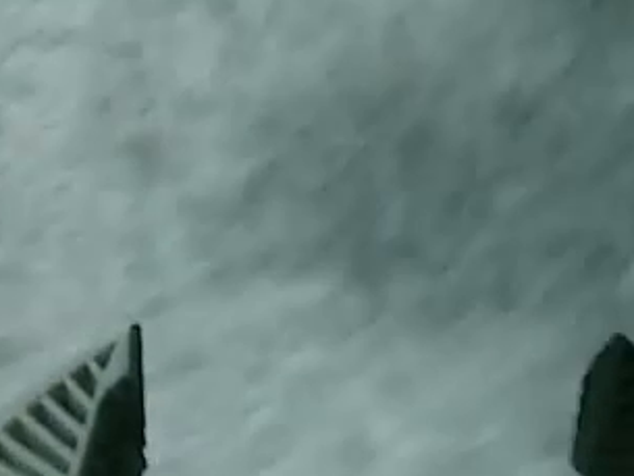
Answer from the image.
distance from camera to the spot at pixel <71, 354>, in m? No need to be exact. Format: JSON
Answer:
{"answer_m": 0.18}
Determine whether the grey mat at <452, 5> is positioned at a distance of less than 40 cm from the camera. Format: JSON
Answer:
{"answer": true}
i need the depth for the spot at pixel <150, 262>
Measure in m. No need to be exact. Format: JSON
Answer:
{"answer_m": 0.17}
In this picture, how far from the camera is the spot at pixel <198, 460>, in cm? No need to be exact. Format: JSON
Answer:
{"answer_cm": 17}
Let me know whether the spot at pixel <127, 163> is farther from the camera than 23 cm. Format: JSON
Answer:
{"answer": false}
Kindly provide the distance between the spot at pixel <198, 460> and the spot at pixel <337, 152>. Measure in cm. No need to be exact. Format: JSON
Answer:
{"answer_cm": 6}
